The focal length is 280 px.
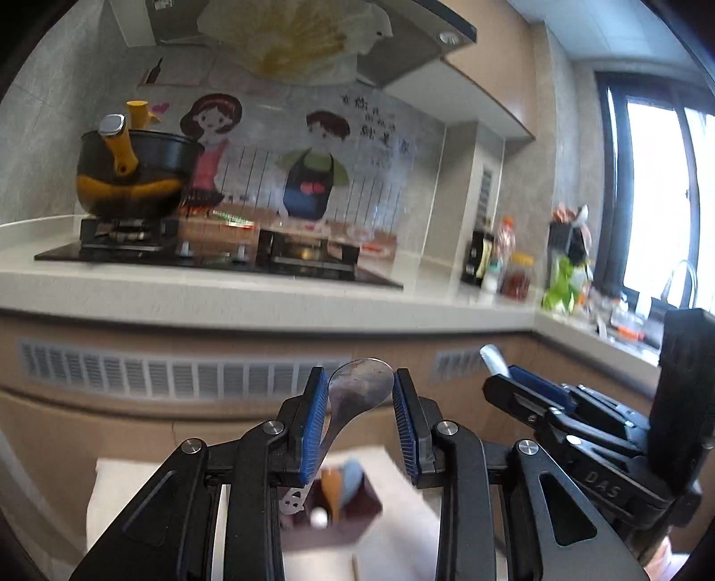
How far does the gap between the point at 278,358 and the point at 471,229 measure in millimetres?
903

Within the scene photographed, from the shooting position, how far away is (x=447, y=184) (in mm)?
1022

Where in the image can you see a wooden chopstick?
(355, 565)

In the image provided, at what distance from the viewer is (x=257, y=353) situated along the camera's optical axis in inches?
14.08

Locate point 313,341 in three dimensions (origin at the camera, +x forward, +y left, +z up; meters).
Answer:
(0.394, 0.065, -0.057)

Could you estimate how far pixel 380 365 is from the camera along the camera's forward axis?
0.13 meters

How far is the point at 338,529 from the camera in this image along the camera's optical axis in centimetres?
25.1

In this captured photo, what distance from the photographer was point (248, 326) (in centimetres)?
31.6

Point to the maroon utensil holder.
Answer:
(331,514)

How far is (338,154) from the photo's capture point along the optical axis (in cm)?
85.9

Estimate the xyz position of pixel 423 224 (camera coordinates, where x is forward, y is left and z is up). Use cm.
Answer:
(111.0, -27.6, 33.0)

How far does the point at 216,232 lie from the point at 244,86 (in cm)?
50.3

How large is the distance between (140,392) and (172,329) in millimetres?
120

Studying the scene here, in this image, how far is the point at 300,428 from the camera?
0.08 meters

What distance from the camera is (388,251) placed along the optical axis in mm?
1071

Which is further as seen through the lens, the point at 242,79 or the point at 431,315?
the point at 242,79

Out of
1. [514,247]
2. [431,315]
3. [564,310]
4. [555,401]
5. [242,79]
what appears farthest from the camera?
[514,247]

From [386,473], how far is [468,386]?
0.32 m

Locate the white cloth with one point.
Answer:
(125, 492)

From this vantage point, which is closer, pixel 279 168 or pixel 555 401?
pixel 555 401

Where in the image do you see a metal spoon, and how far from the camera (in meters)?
[358, 393], 0.122 meters
